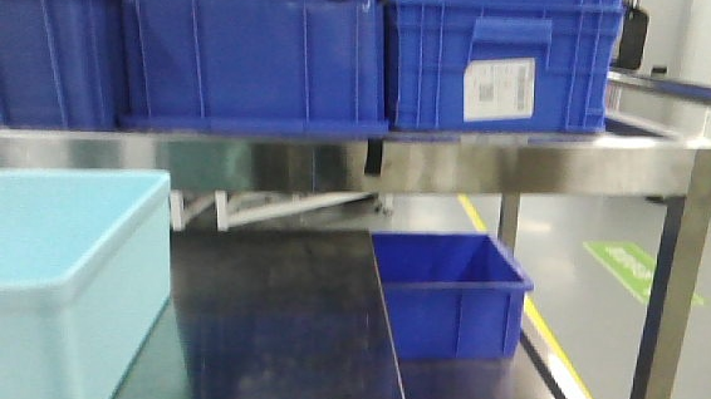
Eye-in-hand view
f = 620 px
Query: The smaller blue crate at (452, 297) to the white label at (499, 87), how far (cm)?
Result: 45.4 cm.
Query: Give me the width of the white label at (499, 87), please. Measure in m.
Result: 0.092 m.
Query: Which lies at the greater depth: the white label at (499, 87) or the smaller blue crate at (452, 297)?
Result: The smaller blue crate.
